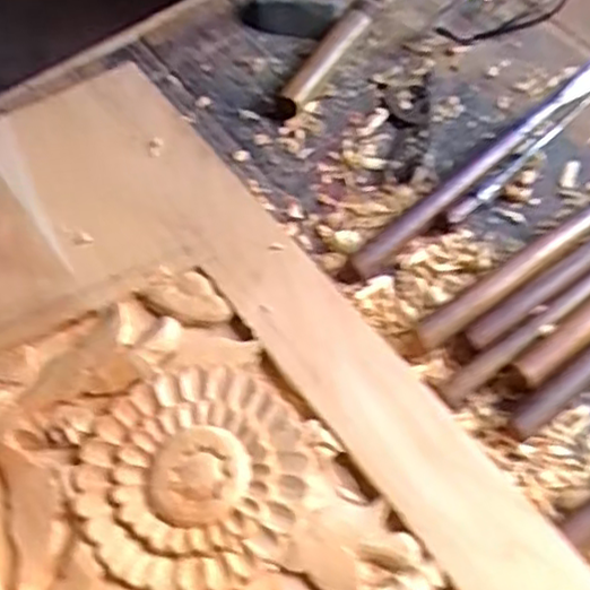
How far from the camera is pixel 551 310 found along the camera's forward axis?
44.4cm

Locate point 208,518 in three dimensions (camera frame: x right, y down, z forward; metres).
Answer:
(-0.039, 0.101, 0.348)

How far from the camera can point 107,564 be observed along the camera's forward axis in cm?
34.0

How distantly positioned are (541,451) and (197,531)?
0.19m

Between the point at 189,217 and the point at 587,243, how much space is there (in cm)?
23.9

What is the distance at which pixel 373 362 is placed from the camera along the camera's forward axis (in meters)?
0.38

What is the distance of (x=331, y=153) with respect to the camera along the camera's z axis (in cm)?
53.9

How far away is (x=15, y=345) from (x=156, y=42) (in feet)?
1.09

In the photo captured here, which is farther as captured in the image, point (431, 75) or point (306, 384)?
point (431, 75)

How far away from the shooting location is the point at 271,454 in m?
0.36

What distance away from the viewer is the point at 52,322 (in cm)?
41.1

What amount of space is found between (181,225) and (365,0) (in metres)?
0.29

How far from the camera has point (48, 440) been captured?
0.38 meters

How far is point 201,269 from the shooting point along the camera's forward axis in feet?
1.37

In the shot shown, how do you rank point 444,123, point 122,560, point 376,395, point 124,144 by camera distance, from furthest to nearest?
point 444,123, point 124,144, point 376,395, point 122,560

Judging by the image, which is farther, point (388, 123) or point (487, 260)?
point (388, 123)

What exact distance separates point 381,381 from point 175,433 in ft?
0.34

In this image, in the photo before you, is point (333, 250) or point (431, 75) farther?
point (431, 75)

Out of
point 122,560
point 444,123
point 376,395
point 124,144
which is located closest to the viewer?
point 122,560

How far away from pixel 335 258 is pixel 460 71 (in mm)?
187

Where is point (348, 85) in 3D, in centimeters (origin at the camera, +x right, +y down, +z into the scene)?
(4.0, -15.4, 57.4)

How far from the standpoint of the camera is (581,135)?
52.5cm

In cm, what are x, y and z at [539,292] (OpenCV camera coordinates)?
(14.4, -0.2, 45.0)
